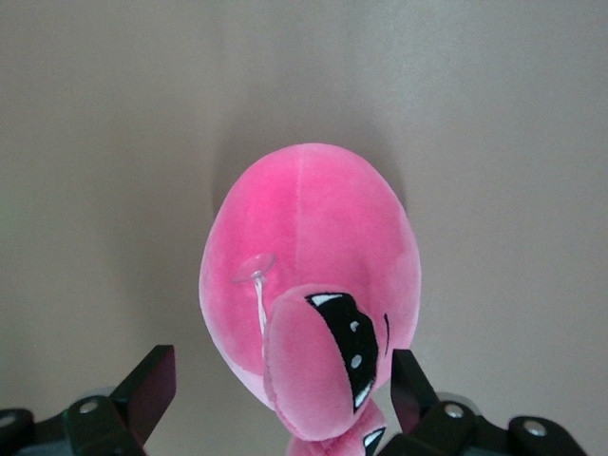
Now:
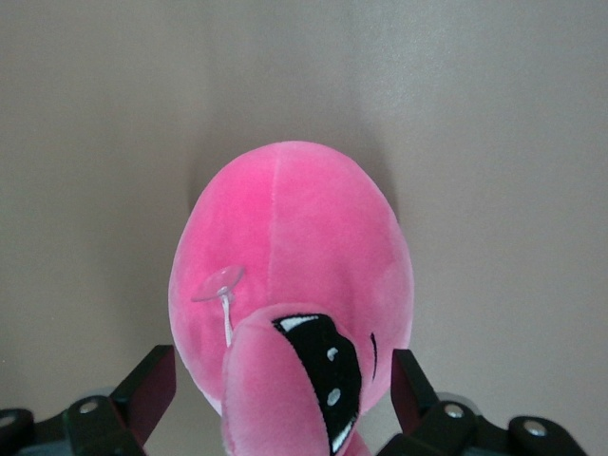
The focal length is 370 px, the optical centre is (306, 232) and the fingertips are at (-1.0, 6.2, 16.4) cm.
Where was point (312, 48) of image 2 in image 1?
[329, 58]
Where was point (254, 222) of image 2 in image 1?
[281, 215]
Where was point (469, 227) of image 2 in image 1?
[472, 223]
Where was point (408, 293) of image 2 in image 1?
[416, 280]
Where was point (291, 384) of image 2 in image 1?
[323, 348]
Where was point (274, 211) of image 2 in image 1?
[299, 205]
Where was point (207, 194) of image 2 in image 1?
[236, 190]
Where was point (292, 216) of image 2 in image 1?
[315, 210]
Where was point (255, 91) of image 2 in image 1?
[275, 97]
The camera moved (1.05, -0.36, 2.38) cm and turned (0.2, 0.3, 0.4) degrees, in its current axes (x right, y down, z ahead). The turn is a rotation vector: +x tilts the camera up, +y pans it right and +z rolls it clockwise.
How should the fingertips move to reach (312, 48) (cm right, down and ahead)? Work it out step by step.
In image 1: (329, 58)
Lens distortion: small
With the camera's turn undone = (329, 58) rotated by (-0.2, -0.3, -0.4) degrees = (326, 59)
Shift in x = 326 − 312 = 14 px
Pixels from centre = 326 − 306 = 20 px
Depth = (focal length × move right − pixels from centre × move ahead) ÷ shift = (370 × 1.05 − 20 × 2.38) ÷ 14 = (388.5 − 47.6) ÷ 14 = 340.9 ÷ 14 = 24.3 cm
Right of the camera = (x − centre x) × depth ÷ focal length = (312 − 306) × 24.3 ÷ 370 = 0.4 cm
Down from the camera = (y − centre y) × depth ÷ focal length = (48 − 232) × 24.3 ÷ 370 = -12.1 cm
From the fingertips = (right, down, depth) − fingertips = (0.4, -12.1, 24.3) − (-1.0, 6.2, 16.4) = (1.4, -18.3, 7.9) cm
Would the fingertips close on that exact spot? no
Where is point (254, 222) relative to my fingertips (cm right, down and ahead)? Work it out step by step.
In image 1: (281, 215)
Lens distortion: small
With the camera's turn undone = (281, 215) rotated by (-0.2, -0.3, -0.4) degrees = (279, 216)
Shift in x = 279 − 254 = 25 px
Pixels from centre = 279 − 306 = -27 px
Depth = (focal length × move right − pixels from centre × move ahead) ÷ shift = (370 × 1.05 − (-27) × 2.38) ÷ 25 = (388.5 − (-64.26)) ÷ 25 = 452.76 ÷ 25 = 18.1 cm
Right of the camera = (x − centre x) × depth ÷ focal length = (254 − 306) × 18.1 ÷ 370 = -2.5 cm
Down from the camera = (y − centre y) × depth ÷ focal length = (222 − 232) × 18.1 ÷ 370 = -0.5 cm
From the fingertips = (right, down, depth) − fingertips = (-2.5, -0.5, 18.1) − (-1.0, 6.2, 16.4) = (-1.5, -6.7, 1.7) cm
Would the fingertips close on that exact spot? no
